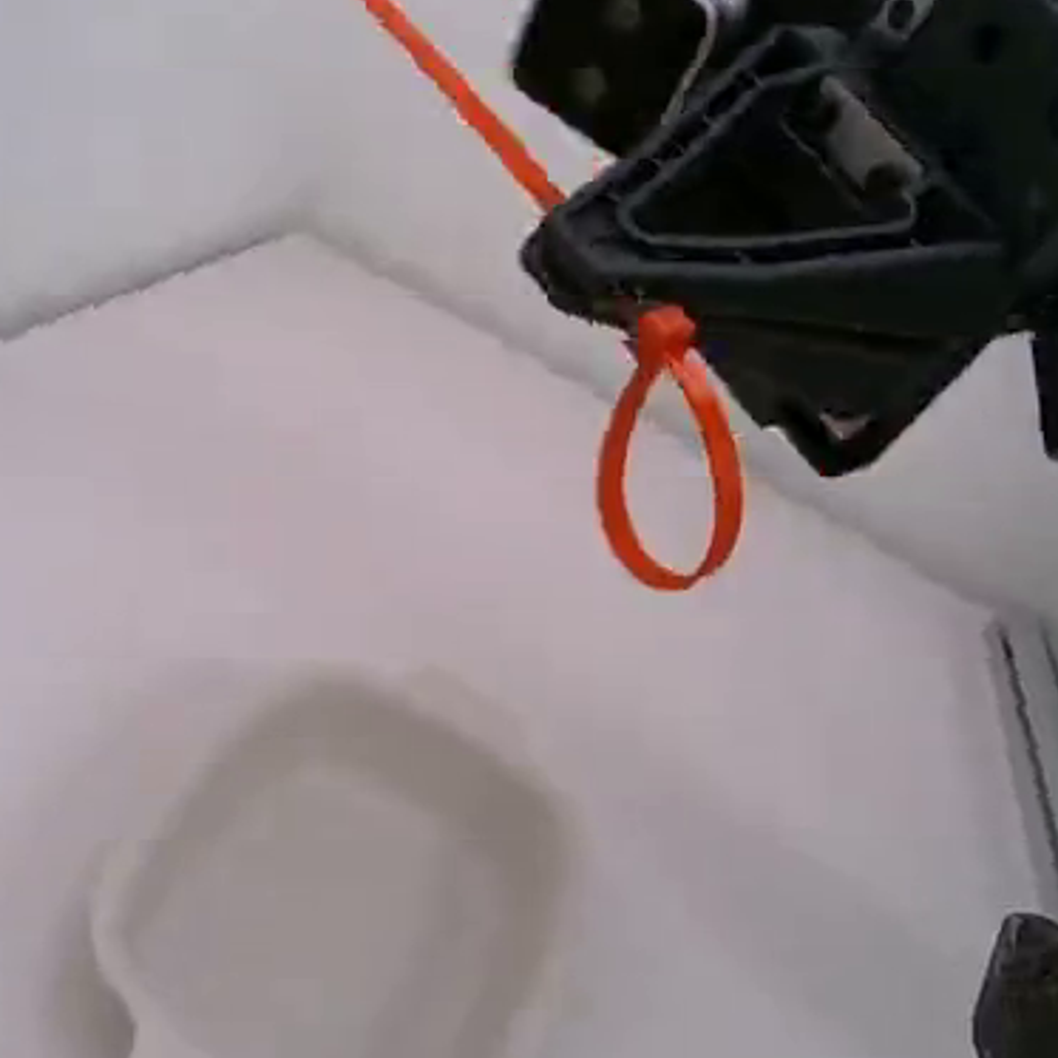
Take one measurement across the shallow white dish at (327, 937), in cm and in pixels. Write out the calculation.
Real size ≈ 14.6 cm
Edges: (132, 839), (535, 1041)
Size in the image = √((535 - 132)² + (1041 - 839)²) = 451 px
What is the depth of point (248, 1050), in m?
0.353
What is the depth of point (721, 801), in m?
0.565
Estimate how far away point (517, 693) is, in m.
0.569
